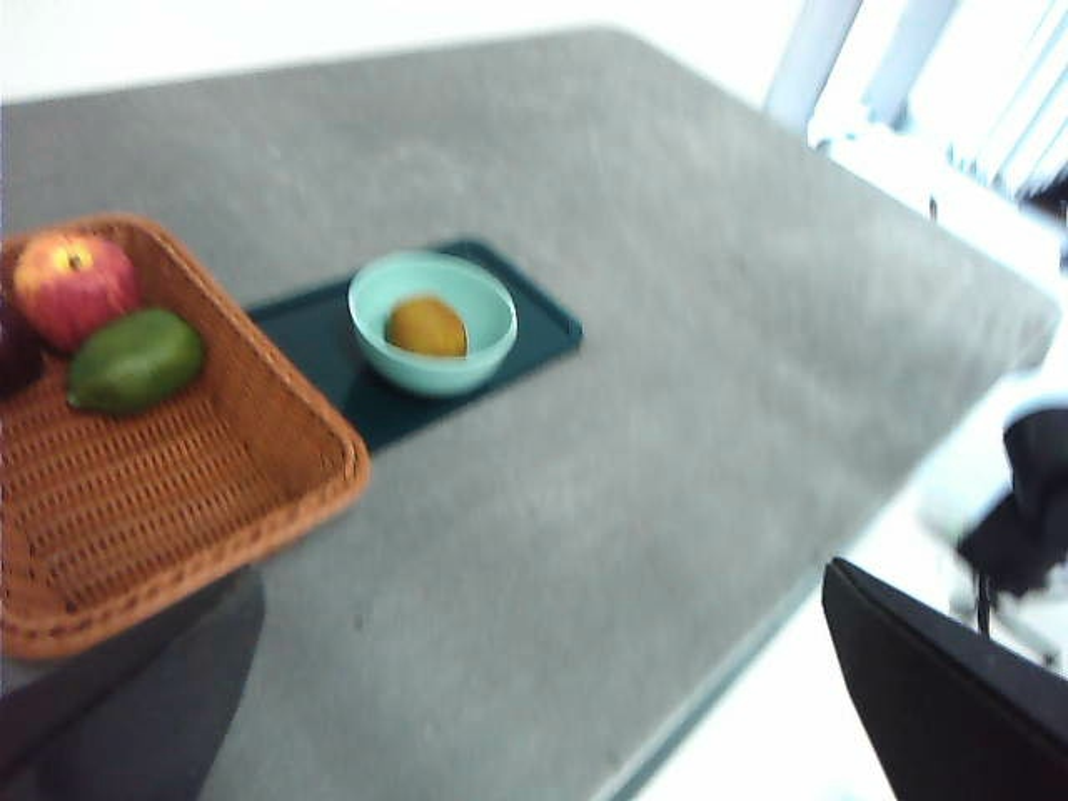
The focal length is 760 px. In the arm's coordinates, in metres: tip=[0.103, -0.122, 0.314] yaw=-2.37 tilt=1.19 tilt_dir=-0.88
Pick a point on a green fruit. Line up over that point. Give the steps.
Green fruit: at (146, 354)
Where the gripper would land: below the picture
Gap right in the picture ≈ -0.201 m
Gap up in the picture ≈ 0.285 m
Picture right, in the arm's axes = (cos(yaw), sin(yaw)) = (cos(-2.37), sin(-2.37)) = (-0.717, -0.697)
Picture up, in the arm's axes = (-sin(yaw), cos(yaw)) = (0.697, -0.717)
Move = gap right × picture right + gap up × picture up = -0.201 × (-0.717, -0.697) + 0.285 × (0.697, -0.717) = (0.343, -0.064) m
Target = tip + move = (0.103, -0.122) + (0.343, -0.064) = (0.446, -0.186) m
Distance to move = √(0.343² + (-0.064)²) = 0.349 m
Lined up before the move (within 0.02 m)? 0.349 ≥ 0.02, so no
